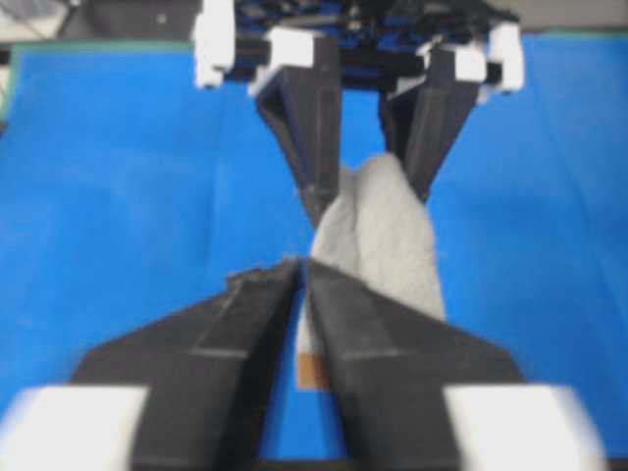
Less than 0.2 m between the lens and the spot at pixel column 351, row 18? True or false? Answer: false
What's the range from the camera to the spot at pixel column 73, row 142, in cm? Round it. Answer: about 56 cm
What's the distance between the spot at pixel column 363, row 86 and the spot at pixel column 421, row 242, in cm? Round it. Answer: about 9 cm
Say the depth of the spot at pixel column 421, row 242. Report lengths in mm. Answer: about 256 mm
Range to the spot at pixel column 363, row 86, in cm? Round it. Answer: about 31 cm
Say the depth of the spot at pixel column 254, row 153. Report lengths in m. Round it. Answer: about 0.54 m
